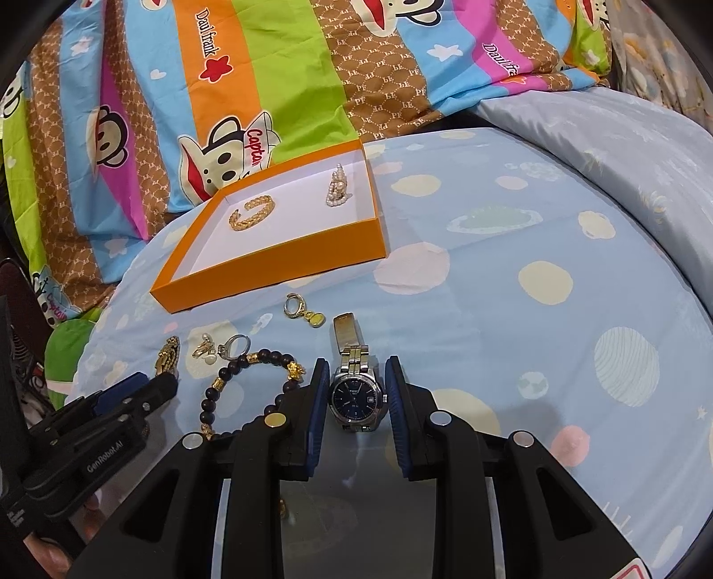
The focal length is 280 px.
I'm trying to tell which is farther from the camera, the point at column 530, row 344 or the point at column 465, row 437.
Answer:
The point at column 530, row 344.
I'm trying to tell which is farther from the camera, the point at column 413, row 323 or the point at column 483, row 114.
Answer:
The point at column 483, row 114.
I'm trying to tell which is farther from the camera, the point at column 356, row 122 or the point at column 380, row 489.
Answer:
The point at column 356, row 122.
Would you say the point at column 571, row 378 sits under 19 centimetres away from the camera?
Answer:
Yep.
